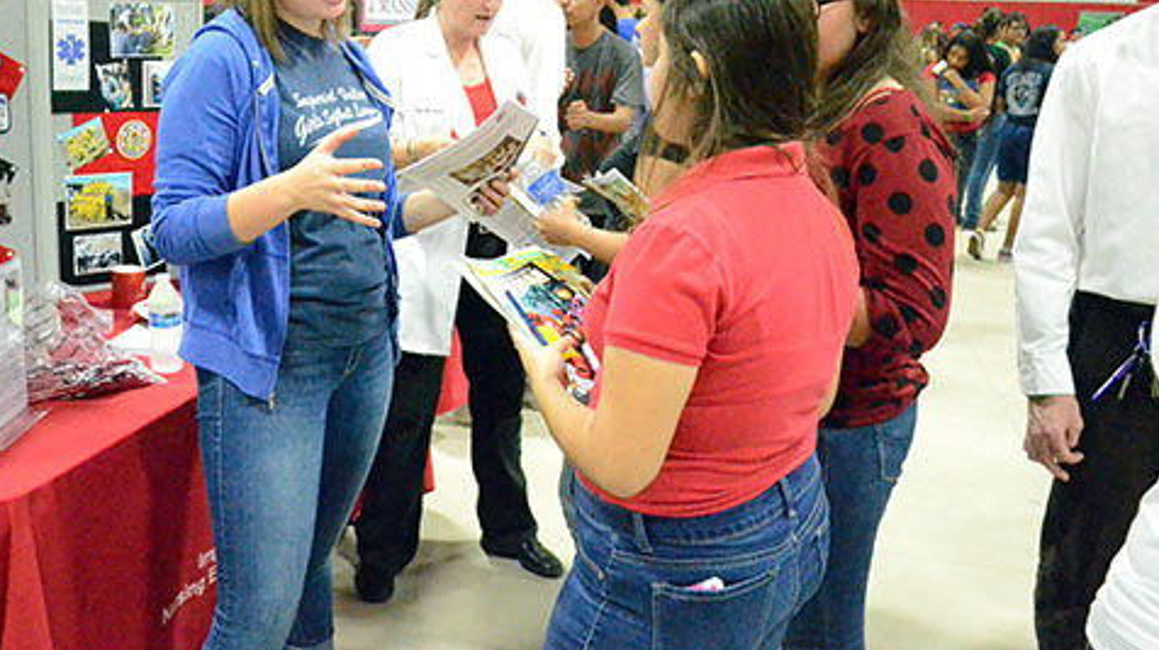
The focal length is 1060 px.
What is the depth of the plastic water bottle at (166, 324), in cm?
210.5
